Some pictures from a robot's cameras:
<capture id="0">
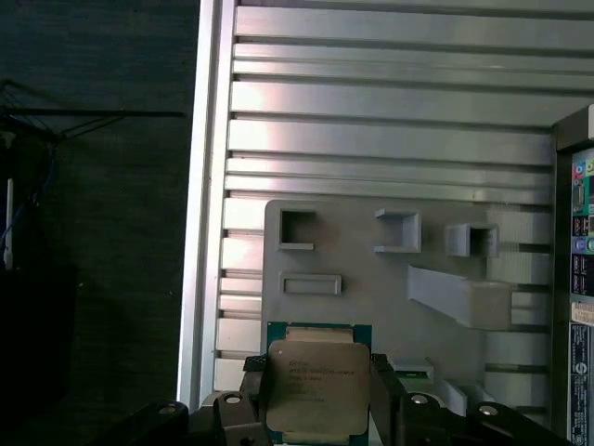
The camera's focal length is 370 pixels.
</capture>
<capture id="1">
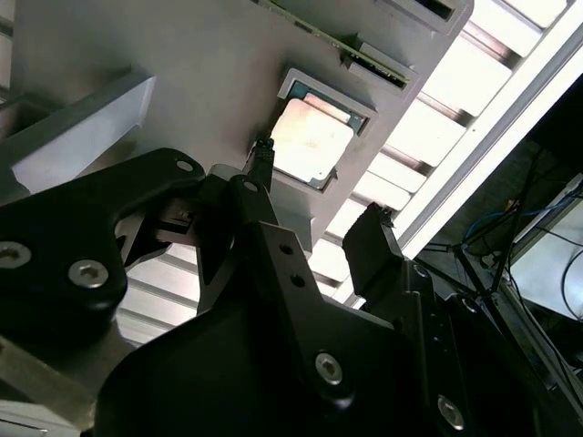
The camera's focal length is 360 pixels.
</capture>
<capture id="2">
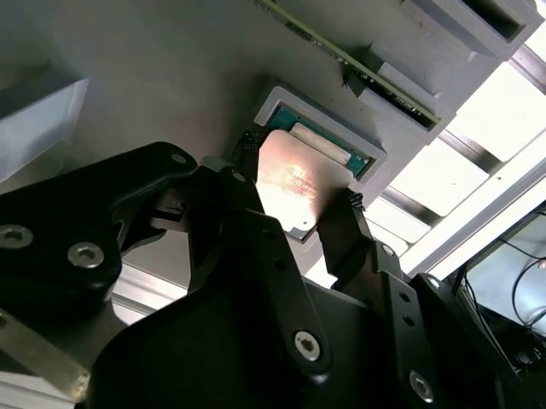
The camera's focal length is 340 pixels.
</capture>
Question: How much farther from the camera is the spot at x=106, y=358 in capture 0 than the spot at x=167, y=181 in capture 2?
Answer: 42.9 inches.

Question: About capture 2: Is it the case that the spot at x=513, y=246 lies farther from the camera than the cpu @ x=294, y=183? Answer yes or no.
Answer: Yes.

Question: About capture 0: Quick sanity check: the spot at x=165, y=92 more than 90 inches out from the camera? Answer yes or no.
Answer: No.

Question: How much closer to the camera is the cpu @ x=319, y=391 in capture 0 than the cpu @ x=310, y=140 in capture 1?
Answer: 2.4 inches.

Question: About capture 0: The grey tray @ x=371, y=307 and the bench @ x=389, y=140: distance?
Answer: 6.6 inches.

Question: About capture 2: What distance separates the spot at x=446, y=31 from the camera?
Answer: 5.0 inches.

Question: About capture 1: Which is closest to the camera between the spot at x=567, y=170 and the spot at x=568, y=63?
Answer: The spot at x=568, y=63.

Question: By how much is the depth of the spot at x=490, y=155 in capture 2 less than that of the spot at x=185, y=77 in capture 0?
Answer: 42.1 inches.

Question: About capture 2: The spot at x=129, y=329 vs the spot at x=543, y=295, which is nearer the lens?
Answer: The spot at x=129, y=329.

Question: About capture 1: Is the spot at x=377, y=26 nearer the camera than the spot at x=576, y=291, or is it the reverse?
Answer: The spot at x=377, y=26.

